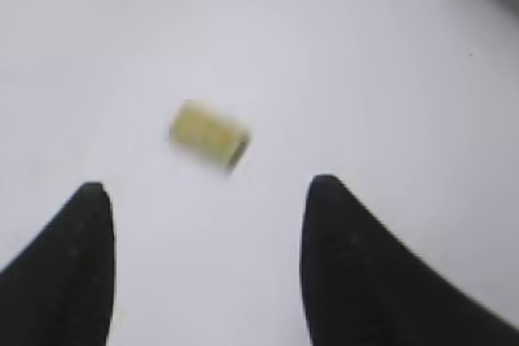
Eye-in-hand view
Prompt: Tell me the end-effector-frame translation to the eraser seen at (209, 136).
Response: Right 0.004 m, then down 0.071 m, then forward 0.173 m

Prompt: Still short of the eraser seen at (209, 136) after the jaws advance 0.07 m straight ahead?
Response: Yes

